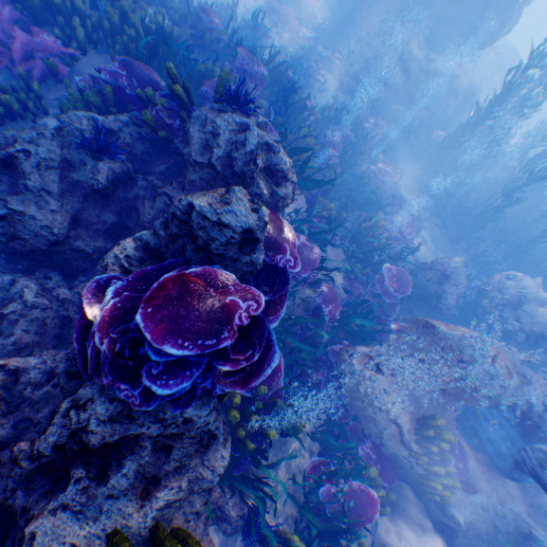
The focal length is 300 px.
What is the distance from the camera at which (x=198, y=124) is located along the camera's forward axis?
450cm

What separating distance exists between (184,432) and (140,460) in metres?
0.37

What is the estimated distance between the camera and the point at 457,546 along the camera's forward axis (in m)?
6.19

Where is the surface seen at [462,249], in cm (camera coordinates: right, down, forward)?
(800, -100, 1315)

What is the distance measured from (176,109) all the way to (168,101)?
0.58ft

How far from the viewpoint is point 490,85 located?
890 inches

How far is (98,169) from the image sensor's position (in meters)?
4.22

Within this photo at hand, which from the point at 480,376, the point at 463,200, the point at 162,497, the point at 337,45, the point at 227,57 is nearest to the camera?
the point at 162,497

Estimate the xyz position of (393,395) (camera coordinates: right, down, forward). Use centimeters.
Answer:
(248, 254, 629)

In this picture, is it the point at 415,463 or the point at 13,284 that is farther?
the point at 415,463

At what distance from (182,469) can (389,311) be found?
743 cm

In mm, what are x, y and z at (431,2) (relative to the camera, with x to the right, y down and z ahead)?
(7496, -12881, 14899)

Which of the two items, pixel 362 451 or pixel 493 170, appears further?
pixel 493 170

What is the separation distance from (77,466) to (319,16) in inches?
838

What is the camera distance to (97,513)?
2.10 meters

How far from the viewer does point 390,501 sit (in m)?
6.41

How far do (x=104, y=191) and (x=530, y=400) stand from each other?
928cm

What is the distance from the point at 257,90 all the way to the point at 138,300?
6762 mm

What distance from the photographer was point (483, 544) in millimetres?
6187

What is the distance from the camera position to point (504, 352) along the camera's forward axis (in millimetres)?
7216

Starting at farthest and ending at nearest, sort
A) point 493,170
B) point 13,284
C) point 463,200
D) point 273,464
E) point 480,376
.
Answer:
point 493,170
point 463,200
point 480,376
point 273,464
point 13,284

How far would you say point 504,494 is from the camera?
6.50 meters

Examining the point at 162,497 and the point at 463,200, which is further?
the point at 463,200
